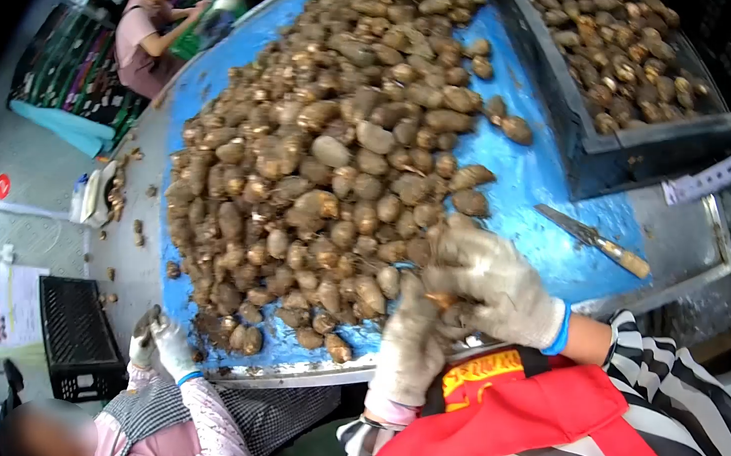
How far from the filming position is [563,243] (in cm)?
37.9

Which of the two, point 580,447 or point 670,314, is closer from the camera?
point 580,447

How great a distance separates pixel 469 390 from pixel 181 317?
0.761m

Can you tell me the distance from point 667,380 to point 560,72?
0.324m

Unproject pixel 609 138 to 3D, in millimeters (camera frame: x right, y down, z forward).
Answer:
(196, -81, 187)

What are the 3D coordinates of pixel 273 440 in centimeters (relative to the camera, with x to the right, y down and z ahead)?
(-24.7, 49.1, 58.2)

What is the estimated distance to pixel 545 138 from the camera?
0.409 metres

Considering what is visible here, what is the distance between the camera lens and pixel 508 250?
29.5 centimetres

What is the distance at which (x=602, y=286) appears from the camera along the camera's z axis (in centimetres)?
34.4

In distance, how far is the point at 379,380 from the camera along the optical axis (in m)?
0.317

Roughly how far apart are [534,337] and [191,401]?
0.591 metres

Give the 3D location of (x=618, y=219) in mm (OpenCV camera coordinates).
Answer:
(374, -22, 345)

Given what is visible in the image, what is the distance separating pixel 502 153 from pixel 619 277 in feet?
0.883

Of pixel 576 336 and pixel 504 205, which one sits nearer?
pixel 576 336

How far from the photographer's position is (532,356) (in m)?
0.286

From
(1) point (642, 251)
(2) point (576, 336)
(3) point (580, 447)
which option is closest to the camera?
(3) point (580, 447)

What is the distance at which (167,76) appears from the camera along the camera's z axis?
4.808ft

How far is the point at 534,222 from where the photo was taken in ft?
1.327

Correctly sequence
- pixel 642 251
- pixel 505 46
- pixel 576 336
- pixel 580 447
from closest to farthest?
pixel 580 447
pixel 576 336
pixel 642 251
pixel 505 46

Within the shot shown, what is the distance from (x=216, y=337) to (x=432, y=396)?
554 millimetres

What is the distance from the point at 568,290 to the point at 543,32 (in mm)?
352

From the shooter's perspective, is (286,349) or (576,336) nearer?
(576,336)

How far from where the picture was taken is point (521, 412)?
0.583ft
